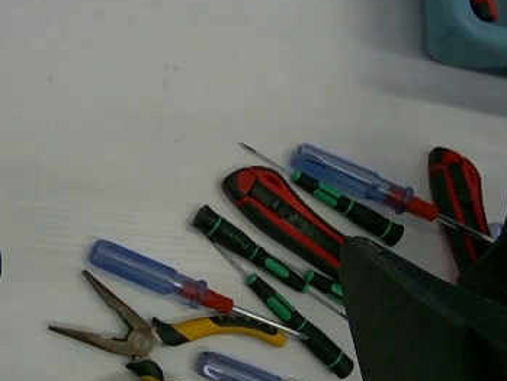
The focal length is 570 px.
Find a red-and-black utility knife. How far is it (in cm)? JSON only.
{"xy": [262, 195], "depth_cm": 41.1}
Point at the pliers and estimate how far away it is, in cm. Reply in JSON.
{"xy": [145, 336], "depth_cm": 36.5}
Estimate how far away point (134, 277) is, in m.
0.372
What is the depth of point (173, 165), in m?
0.409
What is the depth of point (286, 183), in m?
0.424
